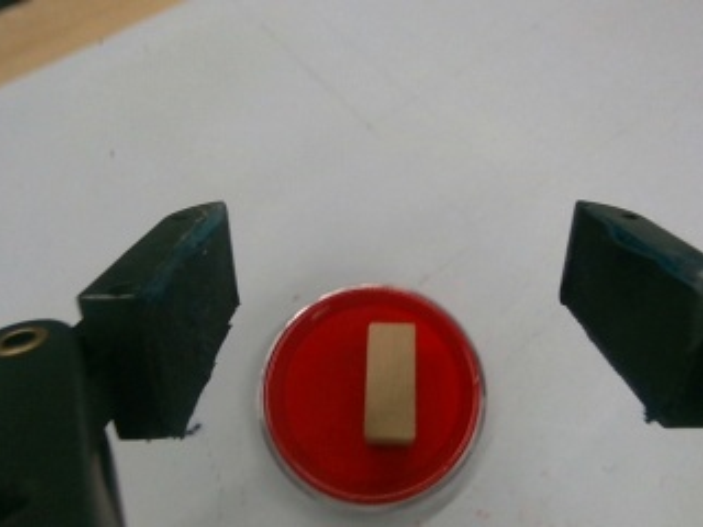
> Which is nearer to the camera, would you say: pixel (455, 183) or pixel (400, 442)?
pixel (400, 442)
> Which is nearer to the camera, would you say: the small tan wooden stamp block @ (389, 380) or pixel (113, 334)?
pixel (113, 334)
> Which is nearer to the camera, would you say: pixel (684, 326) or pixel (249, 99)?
pixel (684, 326)
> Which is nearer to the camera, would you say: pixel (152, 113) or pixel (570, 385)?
pixel (570, 385)
